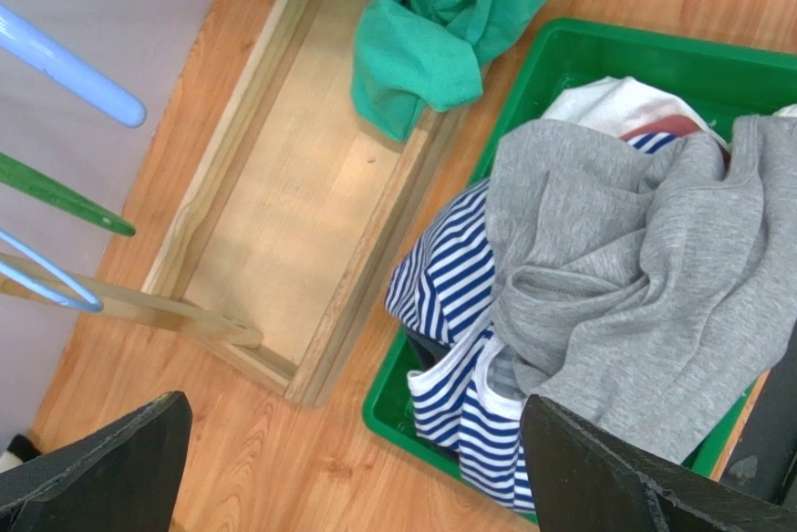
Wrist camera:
<question>Would rotating the camera to the left push the grey garment at <647, 243> further from the centre of view?</question>
<answer>yes</answer>
<question>Assuming grippers parked at each side edge of the image and the closer one picks things up, will the left gripper pick up the shallow green plastic tray at <737, 80>?</question>
<answer>no</answer>
